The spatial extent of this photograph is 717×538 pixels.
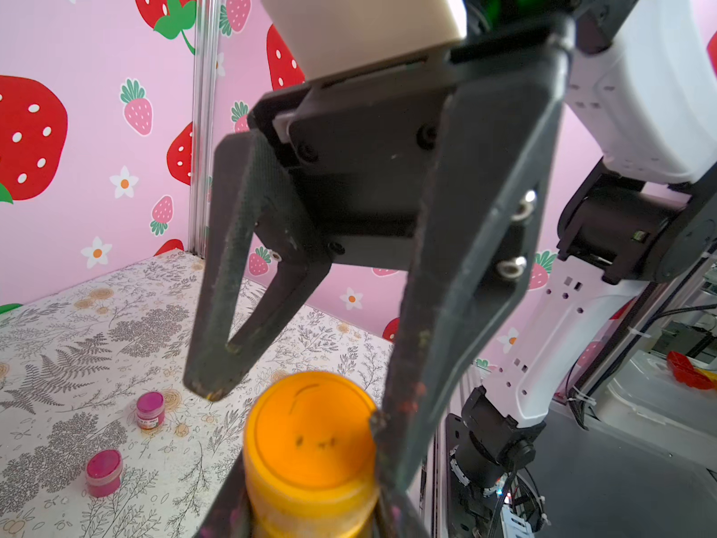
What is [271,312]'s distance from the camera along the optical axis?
0.376 ft

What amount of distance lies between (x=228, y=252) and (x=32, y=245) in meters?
0.64

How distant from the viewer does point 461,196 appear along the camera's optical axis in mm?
66

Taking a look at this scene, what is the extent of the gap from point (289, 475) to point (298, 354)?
536 mm

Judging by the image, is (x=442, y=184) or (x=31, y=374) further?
(x=31, y=374)

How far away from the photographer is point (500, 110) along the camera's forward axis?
0.07 meters

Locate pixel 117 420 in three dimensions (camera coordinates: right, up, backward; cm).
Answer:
(-32.0, -18.8, -36.0)

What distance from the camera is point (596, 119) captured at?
8.12 inches

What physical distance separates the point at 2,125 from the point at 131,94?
21.1 cm

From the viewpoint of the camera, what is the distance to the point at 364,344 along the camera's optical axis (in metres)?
0.66

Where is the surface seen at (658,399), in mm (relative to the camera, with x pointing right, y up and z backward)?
(570, -234, -640)

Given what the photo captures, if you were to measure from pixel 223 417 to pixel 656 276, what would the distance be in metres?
0.50

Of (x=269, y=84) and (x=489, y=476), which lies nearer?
(x=489, y=476)

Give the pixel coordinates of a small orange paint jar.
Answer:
(309,447)

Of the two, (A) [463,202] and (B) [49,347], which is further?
(B) [49,347]

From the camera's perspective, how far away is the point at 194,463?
0.35 metres

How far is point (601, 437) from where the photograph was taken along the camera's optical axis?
2.105 feet

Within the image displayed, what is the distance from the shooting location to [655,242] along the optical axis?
0.28 metres
